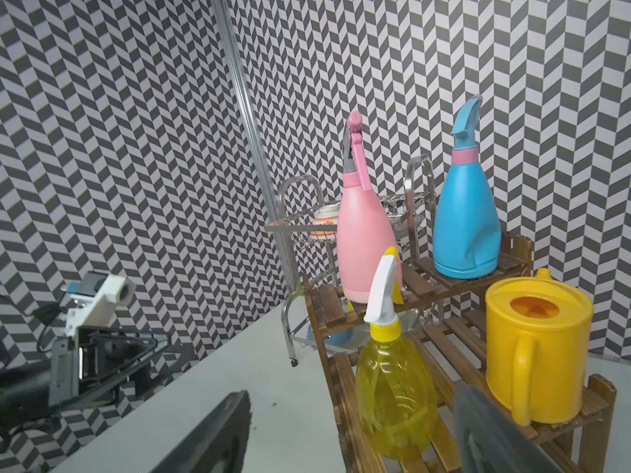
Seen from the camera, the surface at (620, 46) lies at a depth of 14.3 in.
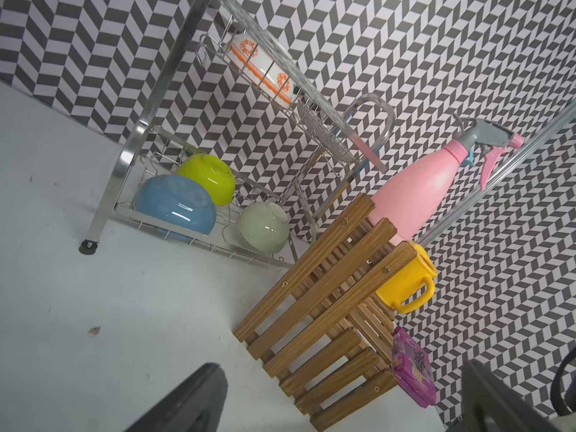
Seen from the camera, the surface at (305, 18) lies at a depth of 19.7 in.
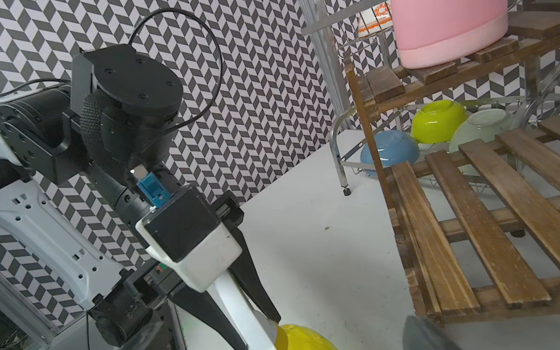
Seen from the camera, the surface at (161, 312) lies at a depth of 19.7 in.
